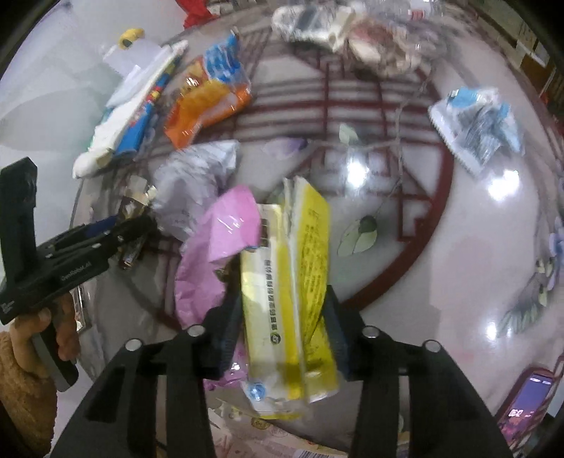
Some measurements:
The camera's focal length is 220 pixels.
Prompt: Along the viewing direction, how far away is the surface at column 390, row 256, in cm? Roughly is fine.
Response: 13 cm

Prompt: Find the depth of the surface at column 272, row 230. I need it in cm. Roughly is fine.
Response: 10 cm

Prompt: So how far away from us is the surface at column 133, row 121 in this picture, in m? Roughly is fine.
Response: 0.24 m

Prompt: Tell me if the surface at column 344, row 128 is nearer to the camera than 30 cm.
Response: yes

